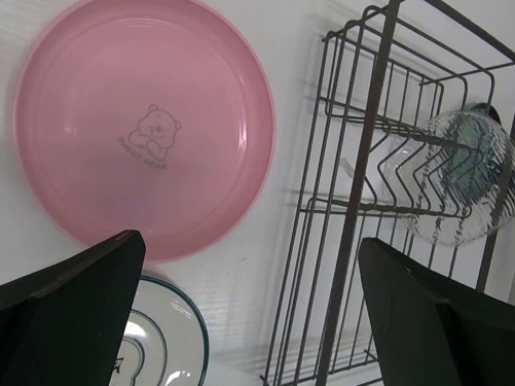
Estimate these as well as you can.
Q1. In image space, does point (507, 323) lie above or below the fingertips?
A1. below

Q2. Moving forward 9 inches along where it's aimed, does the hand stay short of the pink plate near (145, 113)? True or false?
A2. false

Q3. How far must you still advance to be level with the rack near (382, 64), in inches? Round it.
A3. around 7 inches

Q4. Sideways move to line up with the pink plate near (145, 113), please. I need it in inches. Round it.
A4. 3 inches left

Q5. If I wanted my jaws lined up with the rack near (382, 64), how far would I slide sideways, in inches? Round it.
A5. 4 inches right

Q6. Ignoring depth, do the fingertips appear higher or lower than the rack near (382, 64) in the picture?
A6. lower

